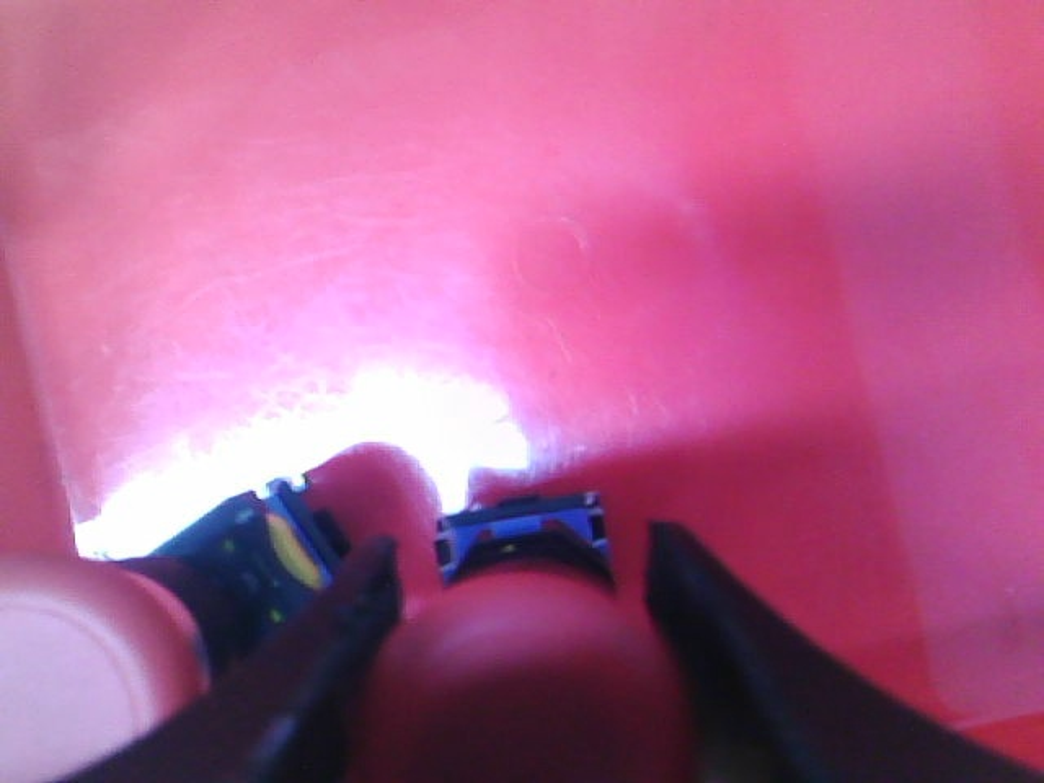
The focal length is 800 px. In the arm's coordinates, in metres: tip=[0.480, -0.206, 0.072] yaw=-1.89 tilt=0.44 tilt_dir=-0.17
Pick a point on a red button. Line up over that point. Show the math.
Red button: at (522, 654)
Going straight down, the gripper lands at: (537, 593)
Error right in the picture ≈ 0.001 m
Error up in the picture ≈ 0.000 m
Picture right, in the arm's axes = (cos(yaw), sin(yaw)) = (cos(-1.89), sin(-1.89)) = (-0.314, -0.949)
Picture up, in the arm's axes = (-sin(yaw), cos(yaw)) = (0.949, -0.314)
Move = error right · picture right + error up · picture up = 0.001 · (-0.314, -0.949) + 0.000 · (0.949, -0.314) = (0.000, -0.001) m
Goal = tip + move = (0.480, -0.206) + (0.000, -0.001) = (0.480, -0.207) m
Length of the move = √(0.000² + (-0.001)²) = 0.001 m
Lined up before the move (within 0.02 m)? 0.001 < 0.02, so yes
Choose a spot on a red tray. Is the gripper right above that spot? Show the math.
Red tray: at (653, 245)
Going straight down, the gripper lands at: (537, 593)
Error right in the picture ≈ 0.022 m
Error up in the picture ≈ 0.060 m
Picture right, in the arm's axes = (cos(yaw), sin(yaw)) = (cos(-1.89), sin(-1.89)) = (-0.314, -0.949)
Picture up, in the arm's axes = (-sin(yaw), cos(yaw)) = (0.949, -0.314)
Move = error right · picture right + error up · picture up = 0.022 · (-0.314, -0.949) + 0.060 · (0.949, -0.314) = (0.050, -0.040) m
Goal = tip + move = (0.480, -0.206) + (0.050, -0.040) = (0.530, -0.246) m
Length of the move = √(0.050² + (-0.040)²) = 0.064 m
Lined up (within 0.02 m)? 0.064 ≥ 0.02, so no
